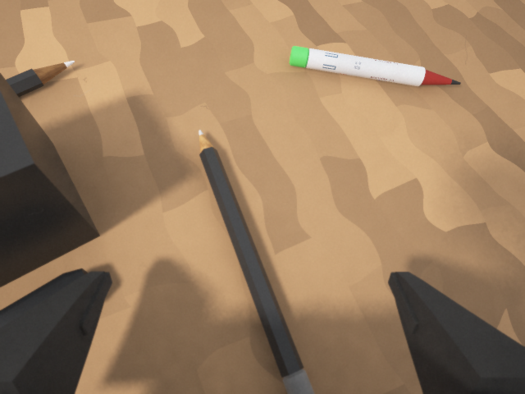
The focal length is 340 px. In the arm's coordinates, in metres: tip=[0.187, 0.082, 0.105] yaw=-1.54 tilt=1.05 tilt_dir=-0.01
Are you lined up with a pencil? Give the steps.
Pencil: at (255, 274)
Spot straight below the gripper: (247, 291)
Offset right in the image ≈ 0.003 m
Offset up in the image ≈ 0.005 m
Image right, in the arm's axes = (cos(yaw), sin(yaw)) = (cos(-1.54), sin(-1.54)) = (0.031, -1.000)
Image up, in the arm's axes = (-sin(yaw), cos(yaw)) = (1.000, 0.031)
Move = offset right × image right + offset up × image up = 0.003 × (0.031, -1.000) + 0.005 × (1.000, 0.031) = (0.005, -0.003) m
Goal = tip + move = (0.187, 0.082) + (0.005, -0.003) = (0.192, 0.079) m
Distance to move = √(0.005² + (-0.003)²) = 0.006 m
Lined up (within 0.02 m)? 0.006 < 0.02, so yes
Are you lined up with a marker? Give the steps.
Marker: at (365, 67)
Spot straight below the gripper: (247, 291)
Offset right in the image ≈ 0.067 m
Offset up in the image ≈ 0.127 m
Image right, in the arm's axes = (cos(yaw), sin(yaw)) = (cos(-1.54), sin(-1.54)) = (0.031, -1.000)
Image up, in the arm's axes = (-sin(yaw), cos(yaw)) = (1.000, 0.031)
Move = offset right × image right + offset up × image up = 0.067 × (0.031, -1.000) + 0.127 × (1.000, 0.031) = (0.129, -0.063) m
Goal = tip + move = (0.187, 0.082) + (0.129, -0.063) = (0.316, 0.019) m
Distance to move = √(0.129² + (-0.063)²) = 0.144 m
Lined up (within 0.02 m)? 0.144 ≥ 0.02, so no
